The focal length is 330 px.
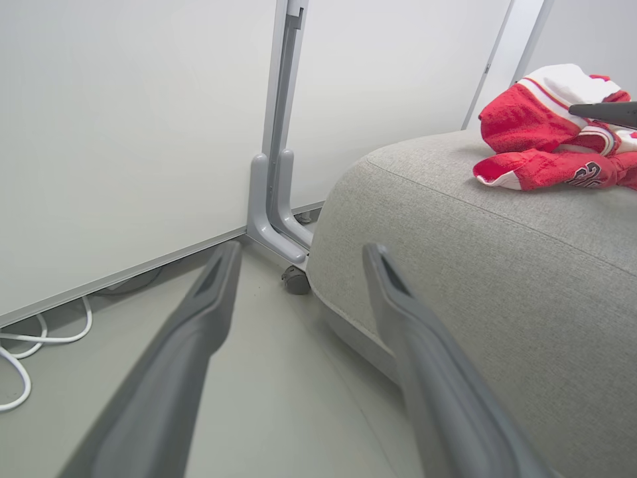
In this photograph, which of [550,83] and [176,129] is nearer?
[550,83]

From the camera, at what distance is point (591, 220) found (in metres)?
0.315

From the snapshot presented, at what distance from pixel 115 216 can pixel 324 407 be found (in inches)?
16.82

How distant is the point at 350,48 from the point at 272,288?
0.549 metres

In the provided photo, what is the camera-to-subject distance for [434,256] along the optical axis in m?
0.363

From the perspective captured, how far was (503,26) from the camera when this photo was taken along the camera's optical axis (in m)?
1.225

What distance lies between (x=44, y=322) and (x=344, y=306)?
1.583 feet

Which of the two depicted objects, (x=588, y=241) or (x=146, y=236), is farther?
(x=146, y=236)

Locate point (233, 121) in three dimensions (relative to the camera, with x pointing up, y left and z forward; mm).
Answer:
(209, 151, 571)

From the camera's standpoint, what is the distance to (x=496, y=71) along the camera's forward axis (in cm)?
129.8

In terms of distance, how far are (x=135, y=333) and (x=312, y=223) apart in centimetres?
53.6

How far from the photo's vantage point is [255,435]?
0.441 metres

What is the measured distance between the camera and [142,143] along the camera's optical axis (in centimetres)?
46.4

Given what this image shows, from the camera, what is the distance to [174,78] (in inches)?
17.87

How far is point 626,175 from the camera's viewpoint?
38.3 centimetres

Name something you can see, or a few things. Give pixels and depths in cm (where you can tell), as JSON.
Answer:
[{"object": "caster", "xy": [296, 281], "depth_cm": 68.3}, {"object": "white cable", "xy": [10, 354]}]

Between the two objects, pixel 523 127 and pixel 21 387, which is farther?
pixel 21 387

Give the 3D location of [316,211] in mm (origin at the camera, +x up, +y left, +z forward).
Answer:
(80, 5, 948)
